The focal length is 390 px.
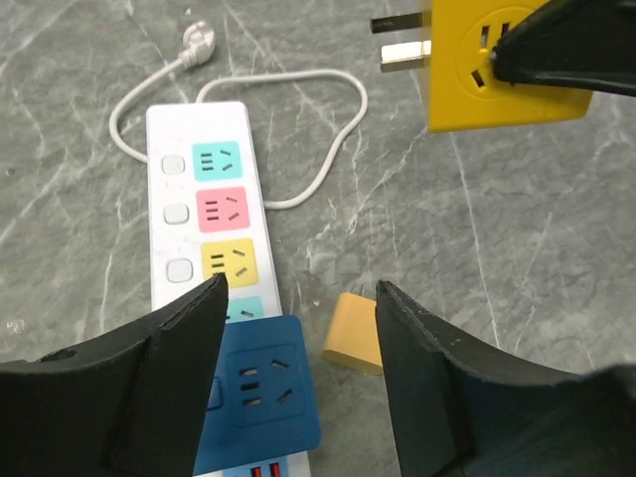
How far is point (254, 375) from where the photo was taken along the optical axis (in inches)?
6.71

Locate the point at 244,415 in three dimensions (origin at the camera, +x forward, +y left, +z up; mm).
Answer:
(163, 30, -73)

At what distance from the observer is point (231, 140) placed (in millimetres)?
299

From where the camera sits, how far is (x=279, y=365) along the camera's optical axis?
0.175 m

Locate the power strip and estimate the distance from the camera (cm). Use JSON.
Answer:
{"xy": [189, 199], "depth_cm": 27.1}

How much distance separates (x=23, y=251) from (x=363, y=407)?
259mm

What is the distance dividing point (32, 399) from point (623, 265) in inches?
17.13

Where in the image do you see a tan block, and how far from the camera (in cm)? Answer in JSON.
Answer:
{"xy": [353, 345], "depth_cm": 24.8}

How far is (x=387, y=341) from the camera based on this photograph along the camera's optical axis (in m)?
0.127

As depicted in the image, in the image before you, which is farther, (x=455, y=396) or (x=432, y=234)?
(x=432, y=234)

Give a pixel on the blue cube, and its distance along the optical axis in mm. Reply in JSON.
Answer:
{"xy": [263, 393], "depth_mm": 168}

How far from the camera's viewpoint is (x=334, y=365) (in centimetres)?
26.8

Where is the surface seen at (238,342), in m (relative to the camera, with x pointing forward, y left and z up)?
(0.176, 0.035, -0.046)

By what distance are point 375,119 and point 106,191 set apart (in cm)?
25.2

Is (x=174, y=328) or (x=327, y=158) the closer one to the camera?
(x=174, y=328)

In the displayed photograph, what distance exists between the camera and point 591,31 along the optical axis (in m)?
0.118

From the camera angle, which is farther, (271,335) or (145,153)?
(145,153)

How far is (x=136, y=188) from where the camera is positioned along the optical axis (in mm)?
309

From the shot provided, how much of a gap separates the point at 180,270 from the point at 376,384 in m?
0.151

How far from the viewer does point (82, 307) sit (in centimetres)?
26.0
